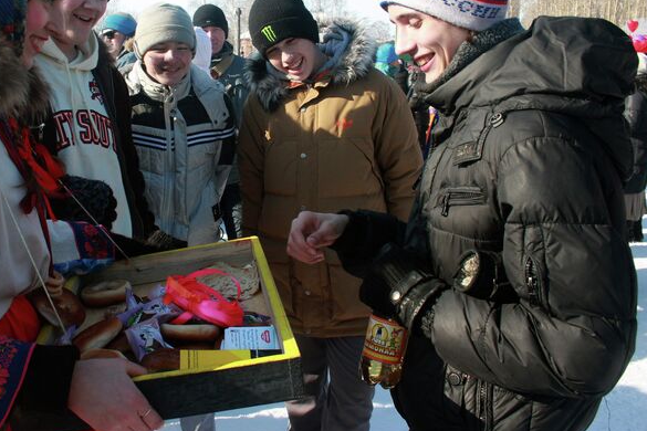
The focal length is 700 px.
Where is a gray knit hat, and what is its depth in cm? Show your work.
Position in the image: (163, 28)
Opposite edges: (136, 32), (191, 22)
Apparent span = sqrt((191 - 136)^2 + (32 - 22)^2) = 56 px
Real span: about 18.8 cm
Distance = focal length * real span / apparent span = 700 * 18.8 / 56 = 235.0 cm
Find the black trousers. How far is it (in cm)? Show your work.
Position in the image: (232, 210)
Opposite edges: (230, 184), (233, 238)
Apparent span = sqrt((233 - 230)^2 + (238 - 184)^2) = 54 px
Real span: about 21.1 cm
Distance = focal length * real span / apparent span = 700 * 21.1 / 54 = 273.5 cm
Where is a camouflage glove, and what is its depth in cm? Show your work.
Position in the image: (87, 200)
Opposite edges: (51, 199), (115, 208)
Apparent span = sqrt((115 - 51)^2 + (208 - 199)^2) = 65 px
Real span: about 15.1 cm
Distance = focal length * real span / apparent span = 700 * 15.1 / 65 = 162.6 cm
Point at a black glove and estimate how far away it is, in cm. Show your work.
Position in the image: (399, 286)
Opposite edges: (373, 265), (429, 307)
Apparent span = sqrt((429 - 373)^2 + (307 - 265)^2) = 70 px
Real span: about 13.5 cm
Distance = focal length * real span / apparent span = 700 * 13.5 / 70 = 135.0 cm
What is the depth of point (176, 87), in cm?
237.0
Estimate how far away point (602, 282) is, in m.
1.11
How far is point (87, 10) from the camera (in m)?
2.05
